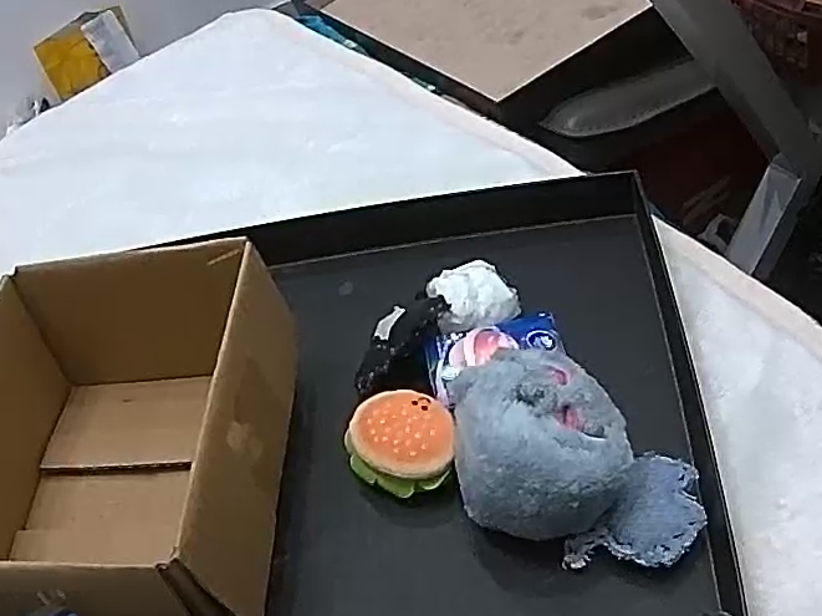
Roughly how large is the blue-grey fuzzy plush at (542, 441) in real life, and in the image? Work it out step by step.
Physical span ≈ 8.1 cm
Opposite edges: (539, 351), (547, 539)
Apparent span = √((547 - 539)² + (539 - 351)²) = 188 px
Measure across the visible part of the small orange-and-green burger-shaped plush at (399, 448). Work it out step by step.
Physical span ≈ 5.2 cm
Opposite edges: (399, 390), (399, 497)
Apparent span = 497 - 390 = 107 px
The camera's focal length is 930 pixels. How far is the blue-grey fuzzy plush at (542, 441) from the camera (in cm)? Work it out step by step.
Depth = focal length · physical span / apparent span = 930 · 8.1 / 188 = 40.1 cm
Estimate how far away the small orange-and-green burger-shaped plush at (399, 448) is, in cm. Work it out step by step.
Depth = focal length · physical span / apparent span = 930 · 5.2 / 107 = 45.2 cm
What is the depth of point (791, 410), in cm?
42.0
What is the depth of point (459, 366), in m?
0.46
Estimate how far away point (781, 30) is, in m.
0.62
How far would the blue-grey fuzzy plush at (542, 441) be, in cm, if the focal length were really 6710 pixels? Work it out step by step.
Depth = focal length · physical span / apparent span = 6710 · 8.1 / 188 = 289.1 cm
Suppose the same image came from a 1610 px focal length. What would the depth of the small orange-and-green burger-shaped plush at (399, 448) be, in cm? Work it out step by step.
Depth = focal length · physical span / apparent span = 1610 · 5.2 / 107 = 78.2 cm
